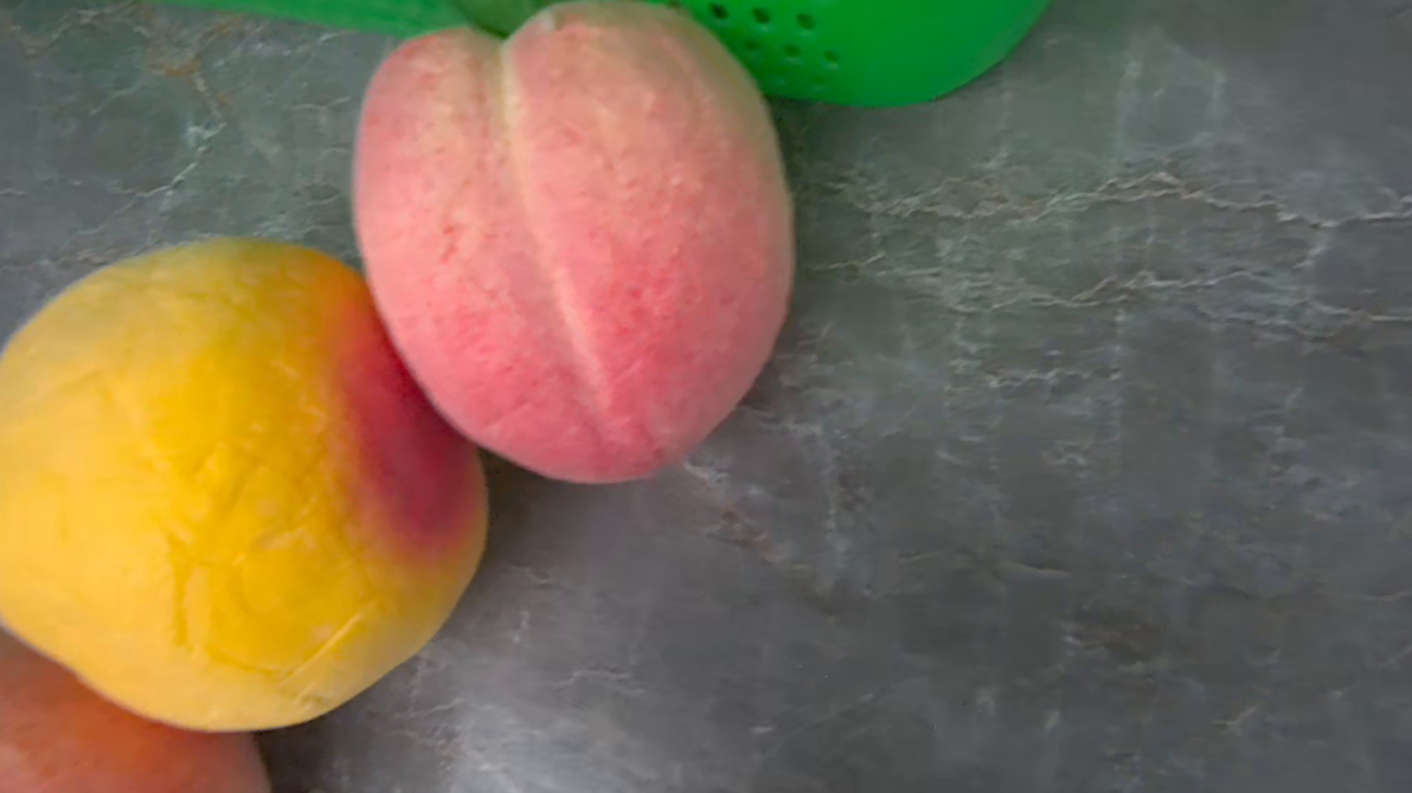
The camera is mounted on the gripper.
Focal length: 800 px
The pink-red toy peach at pixel 572,198 has a width of 2.6 inches.
